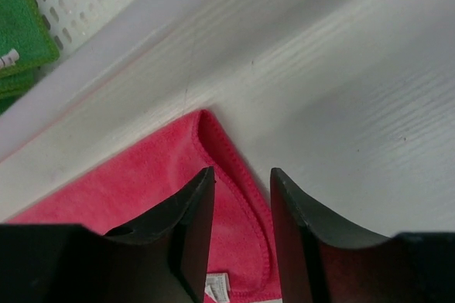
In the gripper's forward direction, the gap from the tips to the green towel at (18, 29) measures 10 cm.
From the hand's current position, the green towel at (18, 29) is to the left.
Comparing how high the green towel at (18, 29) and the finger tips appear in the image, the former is higher.
